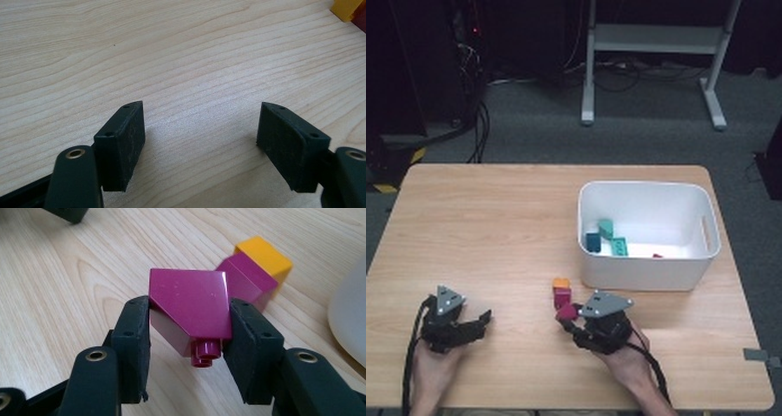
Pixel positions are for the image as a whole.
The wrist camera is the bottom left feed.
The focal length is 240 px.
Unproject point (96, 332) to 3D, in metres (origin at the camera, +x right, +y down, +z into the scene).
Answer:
(-0.054, 0.013, 0.149)

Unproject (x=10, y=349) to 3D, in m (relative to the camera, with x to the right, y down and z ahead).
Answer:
(-0.103, 0.023, 0.139)

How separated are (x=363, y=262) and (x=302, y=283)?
0.058 metres

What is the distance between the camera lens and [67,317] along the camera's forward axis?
0.154 meters

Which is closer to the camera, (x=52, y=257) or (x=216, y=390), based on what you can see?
(x=216, y=390)

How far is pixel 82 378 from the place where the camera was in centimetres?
5.9

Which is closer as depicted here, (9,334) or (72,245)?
(9,334)

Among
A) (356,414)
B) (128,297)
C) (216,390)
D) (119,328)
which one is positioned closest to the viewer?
(356,414)

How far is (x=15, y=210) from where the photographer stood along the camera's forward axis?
21.9 cm

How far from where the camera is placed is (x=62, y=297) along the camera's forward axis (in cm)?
16.3

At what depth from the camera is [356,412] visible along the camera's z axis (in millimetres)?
53

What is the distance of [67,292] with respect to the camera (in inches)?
6.52

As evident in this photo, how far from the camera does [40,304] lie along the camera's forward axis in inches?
6.25

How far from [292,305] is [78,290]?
5.84 inches

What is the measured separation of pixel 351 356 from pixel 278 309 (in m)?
0.047

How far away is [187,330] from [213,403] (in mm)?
59

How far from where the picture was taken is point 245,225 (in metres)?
0.220
